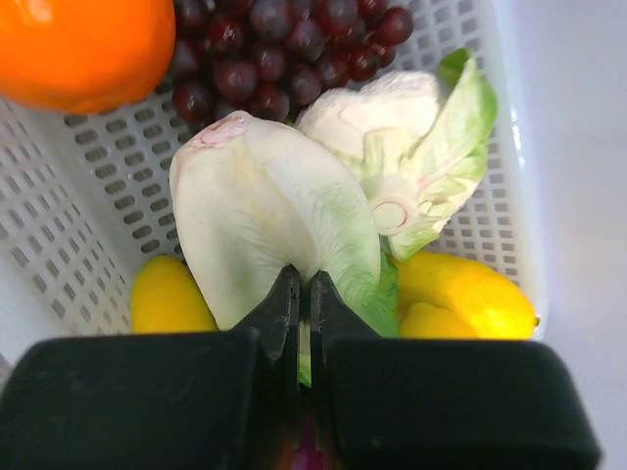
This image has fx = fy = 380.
closer to camera: the spot at (383, 111) or the white lattice basket located at (59, 225)?
=> white lattice basket located at (59, 225)
Next: the pale green lettuce leaf located at (265, 215) or the spot at (437, 62), which is closer to the camera?
=> pale green lettuce leaf located at (265, 215)
Measure how far the round orange fruit located at (83, 44) and the white lattice basket located at (59, 225) are from each other. In meters, please. Digits only.
=> 0.071
The round orange fruit located at (83, 44) — depth, in meters? Digits only.
=> 0.126
How far does the pale green lettuce leaf located at (265, 215) sit from the spot at (363, 15), in meters? Digits only.
=> 0.128
